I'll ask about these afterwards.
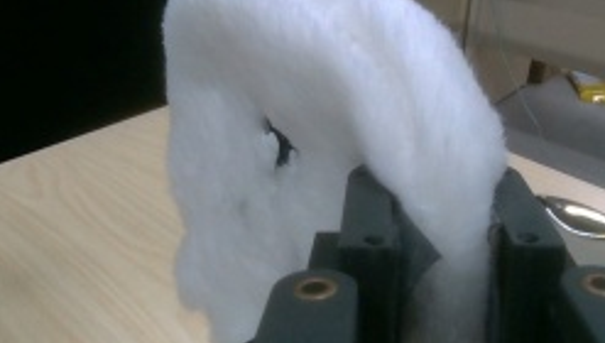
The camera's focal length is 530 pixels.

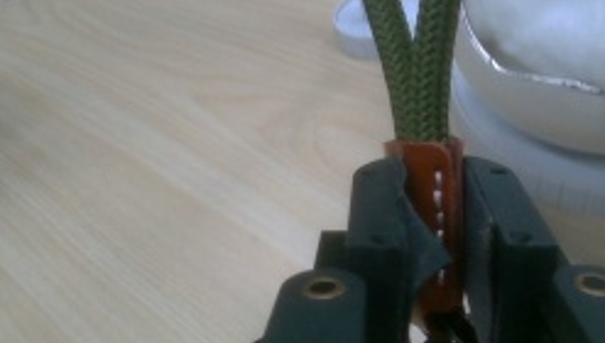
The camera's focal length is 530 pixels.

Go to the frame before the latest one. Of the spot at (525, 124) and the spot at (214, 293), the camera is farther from the spot at (525, 124).
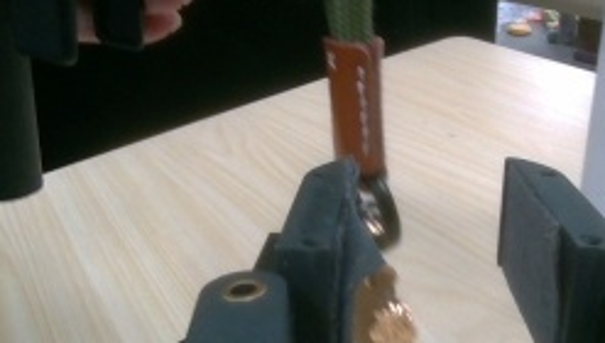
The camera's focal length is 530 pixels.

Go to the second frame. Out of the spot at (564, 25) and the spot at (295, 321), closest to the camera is the spot at (295, 321).
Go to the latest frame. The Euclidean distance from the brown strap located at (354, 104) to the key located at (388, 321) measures 7.3 cm.
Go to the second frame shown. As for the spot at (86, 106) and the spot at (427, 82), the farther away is the spot at (86, 106).
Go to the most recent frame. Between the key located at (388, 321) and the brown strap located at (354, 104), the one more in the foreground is the brown strap.
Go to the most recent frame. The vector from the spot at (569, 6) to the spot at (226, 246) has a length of 168.4 cm.
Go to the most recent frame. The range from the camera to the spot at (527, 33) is 234.0 cm.
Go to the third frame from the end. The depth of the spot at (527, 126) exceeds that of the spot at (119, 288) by 150.1 cm.
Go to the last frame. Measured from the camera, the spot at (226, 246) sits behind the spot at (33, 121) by 15.6 cm.
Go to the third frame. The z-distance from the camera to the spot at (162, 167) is 44.6 cm.
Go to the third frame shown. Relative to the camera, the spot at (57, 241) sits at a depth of 37.7 cm.
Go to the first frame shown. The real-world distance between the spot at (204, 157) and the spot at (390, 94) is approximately 7.5 cm.
